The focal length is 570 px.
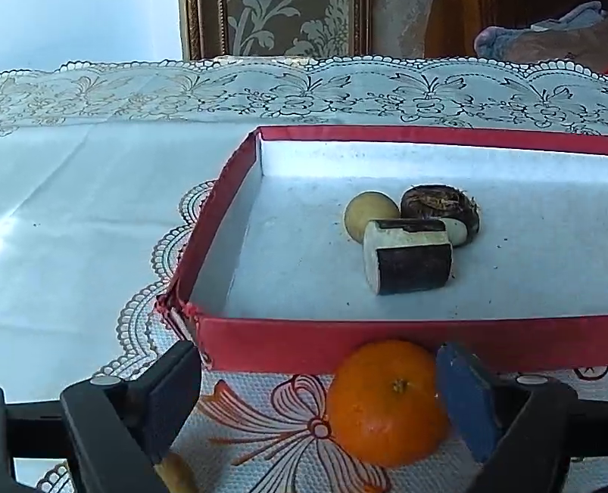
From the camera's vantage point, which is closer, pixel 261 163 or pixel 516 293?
pixel 516 293

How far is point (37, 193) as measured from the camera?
0.364m

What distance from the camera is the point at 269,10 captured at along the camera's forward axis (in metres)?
0.923

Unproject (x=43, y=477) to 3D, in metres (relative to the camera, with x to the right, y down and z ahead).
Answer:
(-0.092, 0.083, 0.174)

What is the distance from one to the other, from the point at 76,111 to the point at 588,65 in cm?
96.2

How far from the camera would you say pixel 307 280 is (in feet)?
0.905

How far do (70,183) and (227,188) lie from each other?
0.466ft

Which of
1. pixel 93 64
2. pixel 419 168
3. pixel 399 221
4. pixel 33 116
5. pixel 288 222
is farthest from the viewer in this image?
pixel 93 64

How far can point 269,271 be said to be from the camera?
0.934 ft

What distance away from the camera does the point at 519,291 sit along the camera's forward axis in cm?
26.5

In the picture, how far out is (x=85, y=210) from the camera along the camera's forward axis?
0.342 metres

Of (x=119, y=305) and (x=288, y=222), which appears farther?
(x=288, y=222)

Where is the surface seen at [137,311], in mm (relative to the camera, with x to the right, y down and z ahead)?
(-78, 31, 258)

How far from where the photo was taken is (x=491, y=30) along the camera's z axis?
1133 millimetres

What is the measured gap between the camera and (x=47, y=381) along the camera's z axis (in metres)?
0.216

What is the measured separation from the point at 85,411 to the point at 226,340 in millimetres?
117

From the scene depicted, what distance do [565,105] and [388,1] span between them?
74.7 cm

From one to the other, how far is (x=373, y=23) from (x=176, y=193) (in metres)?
0.943

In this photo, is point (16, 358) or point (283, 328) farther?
point (16, 358)

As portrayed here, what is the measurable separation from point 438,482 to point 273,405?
0.069 metres

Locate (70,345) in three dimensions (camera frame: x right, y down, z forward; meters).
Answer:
(-0.104, 0.045, 0.236)

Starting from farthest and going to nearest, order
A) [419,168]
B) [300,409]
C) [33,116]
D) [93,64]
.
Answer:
[93,64] > [33,116] > [419,168] > [300,409]

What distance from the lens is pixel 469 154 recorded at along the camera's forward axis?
1.193ft
